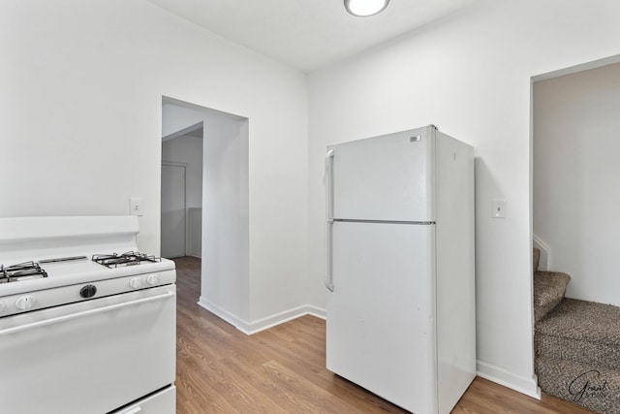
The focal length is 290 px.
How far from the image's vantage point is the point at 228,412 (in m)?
1.65

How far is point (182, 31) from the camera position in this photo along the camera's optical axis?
88.3 inches

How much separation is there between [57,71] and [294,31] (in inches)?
64.7

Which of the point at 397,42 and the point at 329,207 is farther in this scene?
the point at 397,42

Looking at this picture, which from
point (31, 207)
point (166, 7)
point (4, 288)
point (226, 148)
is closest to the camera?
point (4, 288)

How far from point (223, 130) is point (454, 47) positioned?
2190mm

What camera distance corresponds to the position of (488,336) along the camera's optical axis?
78.3 inches

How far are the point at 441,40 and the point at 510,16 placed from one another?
0.44 m

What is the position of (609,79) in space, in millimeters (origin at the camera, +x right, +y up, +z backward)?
(2334, 988, -2295)

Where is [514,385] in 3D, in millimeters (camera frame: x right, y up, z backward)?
(1290, -1122, -1855)

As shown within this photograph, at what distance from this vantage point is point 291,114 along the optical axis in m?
3.06

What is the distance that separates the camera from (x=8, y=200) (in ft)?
5.11

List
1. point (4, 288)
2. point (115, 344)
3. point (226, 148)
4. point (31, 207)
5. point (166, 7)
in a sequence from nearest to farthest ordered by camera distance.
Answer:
point (4, 288) → point (115, 344) → point (31, 207) → point (166, 7) → point (226, 148)

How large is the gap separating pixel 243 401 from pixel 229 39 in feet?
8.92

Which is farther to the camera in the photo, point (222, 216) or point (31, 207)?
point (222, 216)

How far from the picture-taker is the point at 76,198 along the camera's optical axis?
1.76 meters

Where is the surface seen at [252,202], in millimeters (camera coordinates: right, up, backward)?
(-532, 45, -2723)

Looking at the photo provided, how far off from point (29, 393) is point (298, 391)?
4.30ft

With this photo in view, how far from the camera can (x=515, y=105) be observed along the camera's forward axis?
1878 millimetres

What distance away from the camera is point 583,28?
5.45ft

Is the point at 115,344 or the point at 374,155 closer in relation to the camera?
the point at 115,344

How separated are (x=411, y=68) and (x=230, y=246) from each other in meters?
2.30

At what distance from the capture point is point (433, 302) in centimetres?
154
